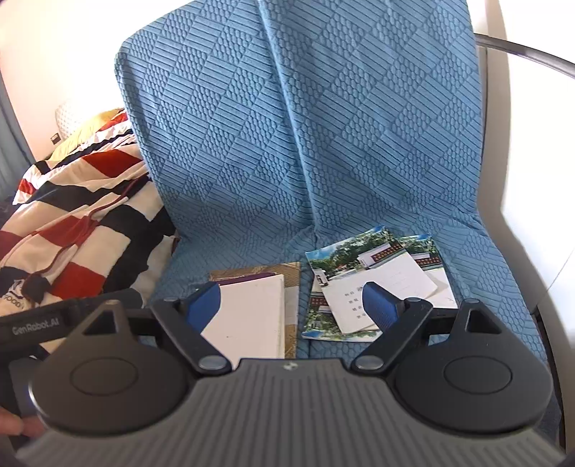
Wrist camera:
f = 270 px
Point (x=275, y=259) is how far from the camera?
approx. 20.5 in
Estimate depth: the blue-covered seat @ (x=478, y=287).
approx. 14.0 in
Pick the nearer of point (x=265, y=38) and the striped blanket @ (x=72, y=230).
point (x=265, y=38)
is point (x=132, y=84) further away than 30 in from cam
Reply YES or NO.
NO
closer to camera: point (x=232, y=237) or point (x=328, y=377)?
point (x=328, y=377)
